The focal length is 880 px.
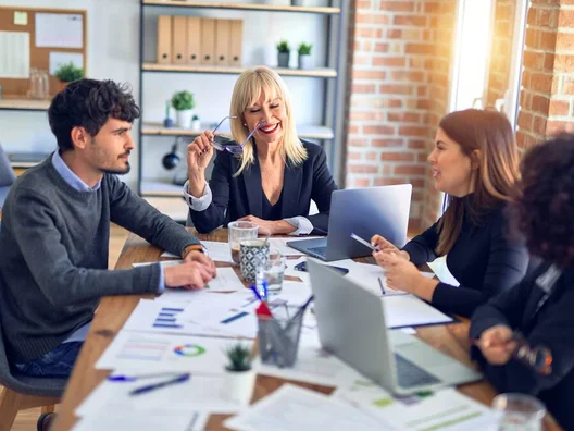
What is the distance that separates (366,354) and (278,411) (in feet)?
0.73

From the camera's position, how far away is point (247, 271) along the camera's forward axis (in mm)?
2268

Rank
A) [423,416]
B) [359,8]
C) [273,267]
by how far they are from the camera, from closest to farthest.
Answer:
[423,416]
[273,267]
[359,8]

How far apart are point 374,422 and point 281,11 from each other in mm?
4198

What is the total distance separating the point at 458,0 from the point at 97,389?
3773 millimetres

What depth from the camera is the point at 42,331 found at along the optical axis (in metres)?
2.30

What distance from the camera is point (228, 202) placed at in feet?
10.2

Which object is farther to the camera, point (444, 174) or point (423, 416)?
point (444, 174)

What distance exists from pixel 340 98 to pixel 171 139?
3.64 ft

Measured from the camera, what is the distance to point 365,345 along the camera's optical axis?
1631 millimetres

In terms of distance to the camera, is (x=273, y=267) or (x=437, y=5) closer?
(x=273, y=267)

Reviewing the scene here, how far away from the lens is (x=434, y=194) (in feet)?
16.7

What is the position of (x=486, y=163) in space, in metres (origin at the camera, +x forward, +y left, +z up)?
(2.25, -0.51, 0.13)

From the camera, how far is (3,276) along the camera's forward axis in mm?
2305

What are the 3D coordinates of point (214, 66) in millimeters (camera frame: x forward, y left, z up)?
(5301, 434, 892)

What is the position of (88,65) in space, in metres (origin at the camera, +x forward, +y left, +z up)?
(5.46, 1.22, 0.92)

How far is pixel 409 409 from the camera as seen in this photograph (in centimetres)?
153

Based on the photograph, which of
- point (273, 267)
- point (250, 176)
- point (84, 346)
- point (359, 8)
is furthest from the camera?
point (359, 8)

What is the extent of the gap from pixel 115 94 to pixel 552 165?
1.24m

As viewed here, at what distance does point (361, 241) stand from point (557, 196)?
38.7 inches

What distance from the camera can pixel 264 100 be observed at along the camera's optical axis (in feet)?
10.1

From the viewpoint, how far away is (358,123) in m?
5.28

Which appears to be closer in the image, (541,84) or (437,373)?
(437,373)
